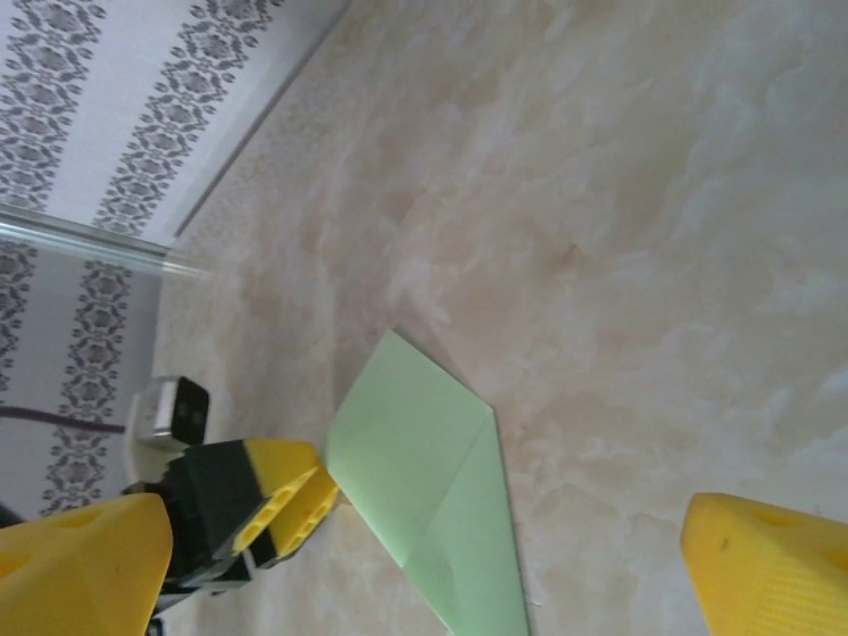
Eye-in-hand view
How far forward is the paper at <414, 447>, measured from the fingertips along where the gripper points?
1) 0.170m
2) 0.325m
1
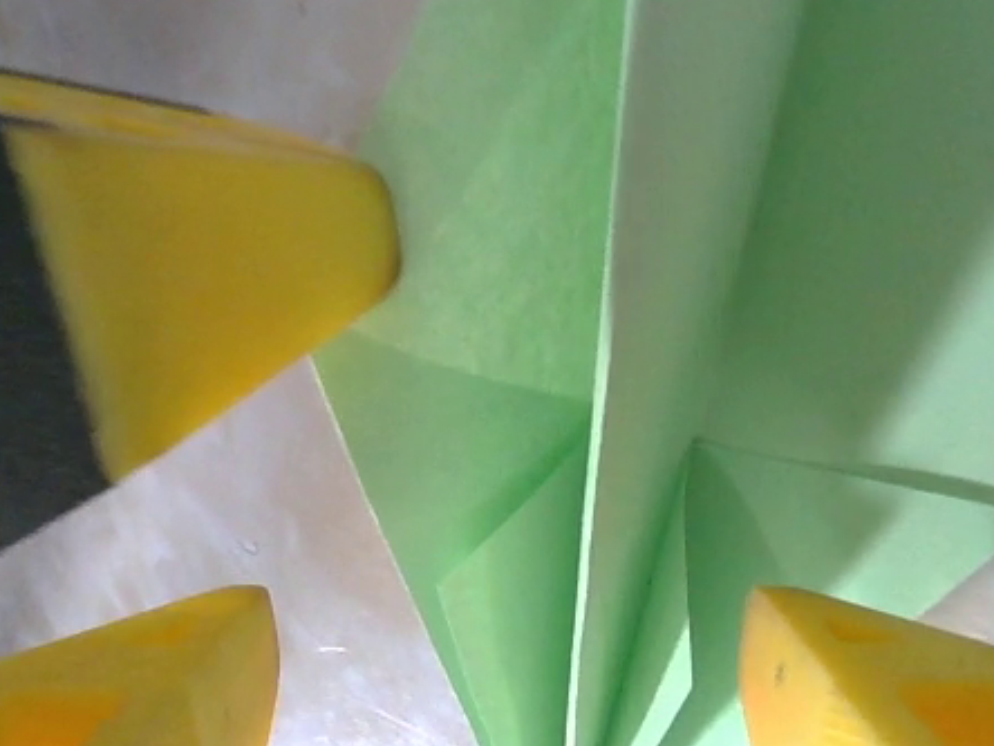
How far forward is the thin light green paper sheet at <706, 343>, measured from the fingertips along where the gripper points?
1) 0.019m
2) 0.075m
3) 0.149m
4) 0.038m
4
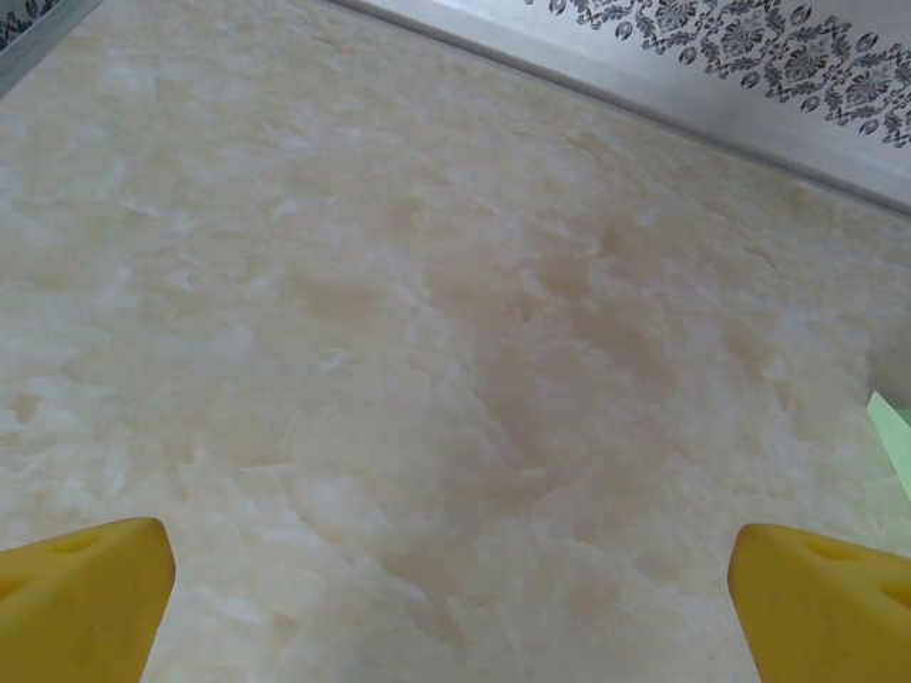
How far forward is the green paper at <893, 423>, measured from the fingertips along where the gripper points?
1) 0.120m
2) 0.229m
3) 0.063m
2
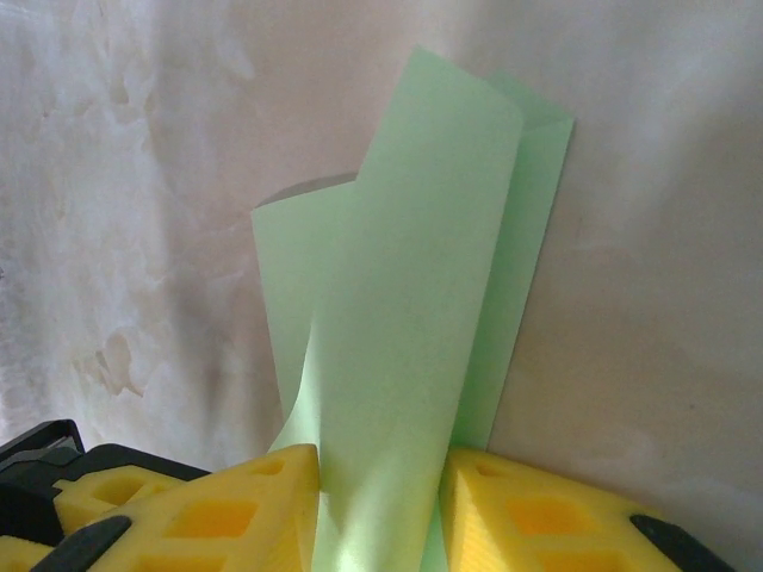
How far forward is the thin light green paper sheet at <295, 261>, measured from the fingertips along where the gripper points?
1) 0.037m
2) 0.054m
1
